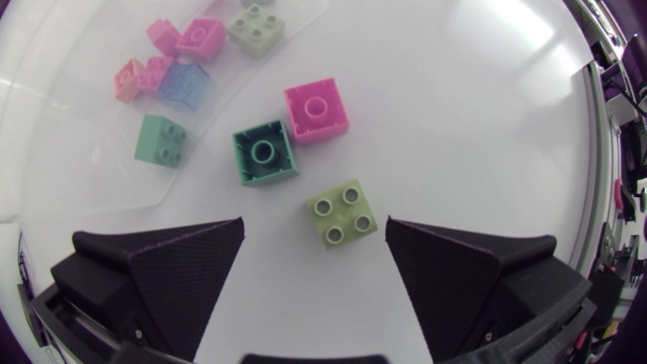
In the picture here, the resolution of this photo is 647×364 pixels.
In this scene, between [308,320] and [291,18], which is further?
[291,18]

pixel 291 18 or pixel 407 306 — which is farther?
pixel 291 18

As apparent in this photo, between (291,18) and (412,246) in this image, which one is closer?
(412,246)

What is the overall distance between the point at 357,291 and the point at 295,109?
0.396 feet

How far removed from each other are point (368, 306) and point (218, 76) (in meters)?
0.201

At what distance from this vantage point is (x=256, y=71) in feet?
0.523

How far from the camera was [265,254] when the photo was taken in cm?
13.8

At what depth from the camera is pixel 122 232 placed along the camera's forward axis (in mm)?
147

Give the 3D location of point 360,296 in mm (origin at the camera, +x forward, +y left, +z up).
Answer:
(129, -30, -85)

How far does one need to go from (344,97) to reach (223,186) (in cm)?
10.2

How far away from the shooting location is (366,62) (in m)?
0.154

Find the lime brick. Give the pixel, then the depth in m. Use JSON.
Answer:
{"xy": [344, 211], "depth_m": 0.121}

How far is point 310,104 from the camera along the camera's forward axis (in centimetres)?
13.1

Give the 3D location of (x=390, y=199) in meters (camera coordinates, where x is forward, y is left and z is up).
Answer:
(0.138, -0.048, -0.022)

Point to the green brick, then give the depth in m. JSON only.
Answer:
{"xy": [265, 153], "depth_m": 0.134}

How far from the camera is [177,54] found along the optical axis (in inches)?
6.35

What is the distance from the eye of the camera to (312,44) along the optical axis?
16.0cm

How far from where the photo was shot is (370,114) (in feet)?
0.484

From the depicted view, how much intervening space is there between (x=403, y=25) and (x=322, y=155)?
0.134 m
